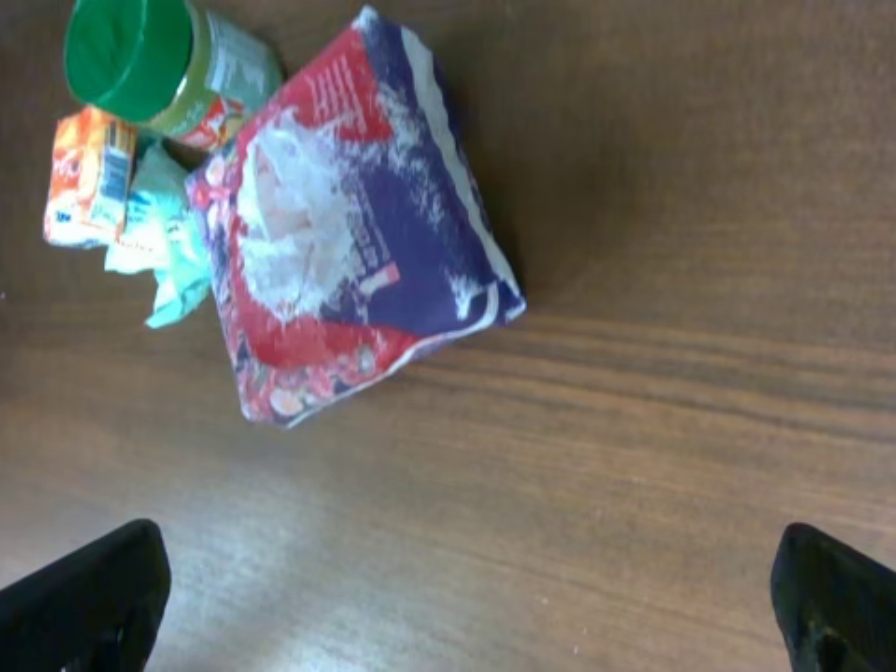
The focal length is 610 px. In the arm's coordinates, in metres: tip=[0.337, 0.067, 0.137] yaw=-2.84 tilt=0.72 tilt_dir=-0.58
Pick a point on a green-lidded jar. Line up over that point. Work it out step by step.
Green-lidded jar: pixel (167, 66)
Where the gripper would land: (660, 467)
Gap right in the image ≈ -0.195 m
Gap up in the image ≈ 0.173 m
Image right, in the arm's axes = (cos(yaw), sin(yaw)) = (cos(-2.84), sin(-2.84)) = (-0.955, -0.297)
Image up, in the arm's axes = (-sin(yaw), cos(yaw)) = (0.297, -0.955)
Move = gap right · image right + gap up · image up = -0.195 · (-0.955, -0.297) + 0.173 · (0.297, -0.955) = (0.238, -0.107) m
New position = tip + move = (0.337, 0.067) + (0.238, -0.107) = (0.575, -0.040) m
Length of the move = √(0.238² + (-0.107)²) = 0.261 m
Lined up already (within 0.02 m)? 0.261 ≥ 0.02, so no
